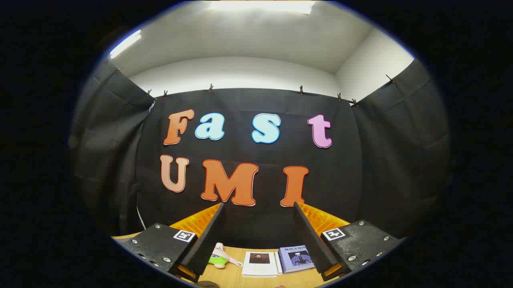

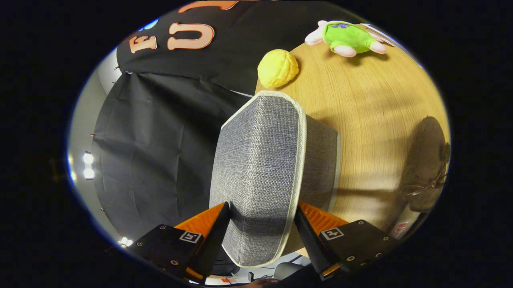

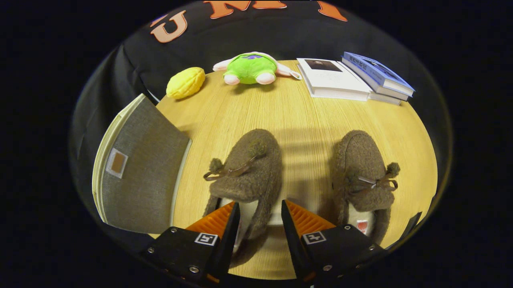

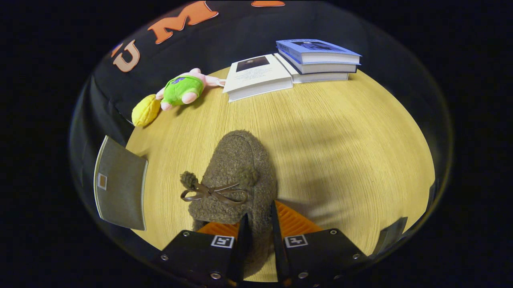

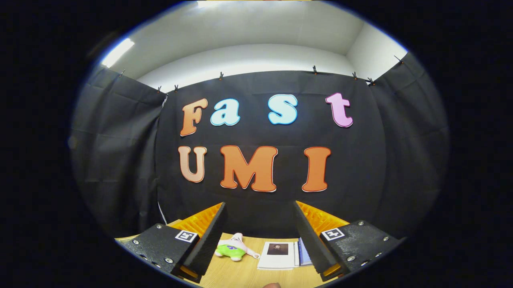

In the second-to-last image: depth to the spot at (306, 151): 19.3 cm
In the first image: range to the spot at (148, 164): 82.2 cm
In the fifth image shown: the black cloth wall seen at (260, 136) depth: 84.2 cm
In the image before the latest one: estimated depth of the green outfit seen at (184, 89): 29.2 cm
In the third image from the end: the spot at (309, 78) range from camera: 27.3 cm
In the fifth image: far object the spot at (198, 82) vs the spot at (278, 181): the spot at (198, 82)
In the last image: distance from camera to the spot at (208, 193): 84.3 cm
